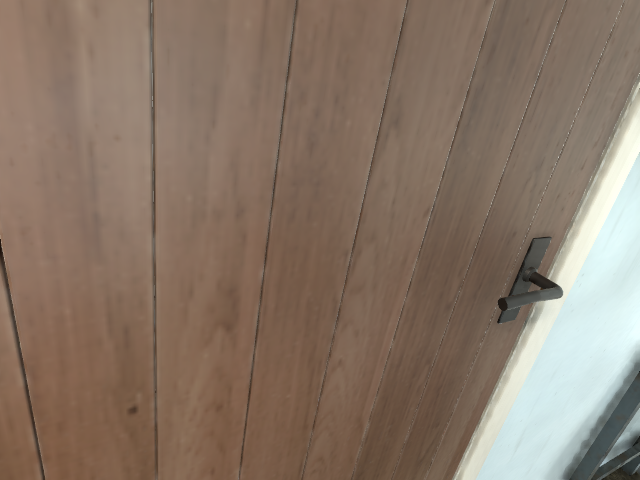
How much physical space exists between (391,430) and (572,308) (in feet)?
1.336

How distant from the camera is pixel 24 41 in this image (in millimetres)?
231

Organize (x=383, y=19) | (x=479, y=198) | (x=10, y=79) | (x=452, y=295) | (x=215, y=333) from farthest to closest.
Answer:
(x=452, y=295)
(x=479, y=198)
(x=215, y=333)
(x=383, y=19)
(x=10, y=79)

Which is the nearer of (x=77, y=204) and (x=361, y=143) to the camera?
(x=77, y=204)

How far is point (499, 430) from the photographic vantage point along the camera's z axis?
2.641 ft

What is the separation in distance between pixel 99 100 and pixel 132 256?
0.118 m

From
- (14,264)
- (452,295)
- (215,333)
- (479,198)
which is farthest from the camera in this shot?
(452,295)

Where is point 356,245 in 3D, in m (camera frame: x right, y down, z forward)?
(0.038, 0.006, 0.422)

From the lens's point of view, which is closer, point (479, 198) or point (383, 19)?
point (383, 19)

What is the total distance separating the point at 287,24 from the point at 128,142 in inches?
5.60

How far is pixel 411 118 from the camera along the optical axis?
381 millimetres

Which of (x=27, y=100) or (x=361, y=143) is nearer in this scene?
(x=27, y=100)

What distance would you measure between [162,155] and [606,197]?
0.610 m

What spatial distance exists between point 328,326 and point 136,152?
275 millimetres

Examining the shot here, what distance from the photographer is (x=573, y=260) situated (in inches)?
24.76

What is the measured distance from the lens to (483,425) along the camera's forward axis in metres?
0.782

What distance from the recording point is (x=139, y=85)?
10.51 inches

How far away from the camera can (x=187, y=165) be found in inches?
11.99

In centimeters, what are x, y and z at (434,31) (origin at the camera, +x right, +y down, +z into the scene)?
(10.0, -18.3, 35.1)

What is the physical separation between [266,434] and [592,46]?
593 mm

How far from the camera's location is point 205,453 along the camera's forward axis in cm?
45.8

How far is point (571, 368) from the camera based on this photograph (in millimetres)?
876

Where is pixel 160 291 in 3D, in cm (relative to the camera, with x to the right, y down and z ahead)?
(-13.6, 4.4, 34.1)
